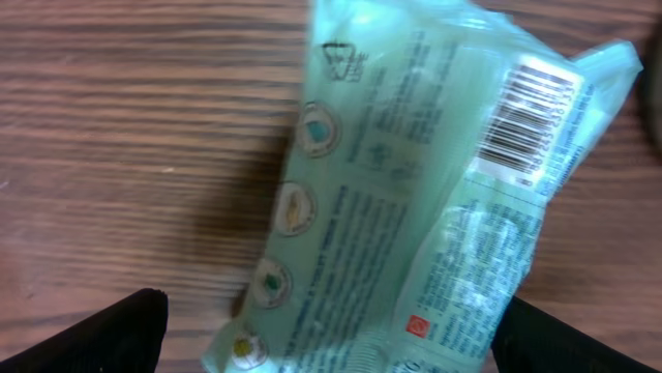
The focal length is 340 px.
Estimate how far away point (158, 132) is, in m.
0.11
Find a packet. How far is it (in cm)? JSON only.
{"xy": [453, 120], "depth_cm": 7.9}
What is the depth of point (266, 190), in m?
0.11
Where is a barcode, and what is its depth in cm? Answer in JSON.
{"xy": [528, 120], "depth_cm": 8.0}
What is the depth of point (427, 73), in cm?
7.8
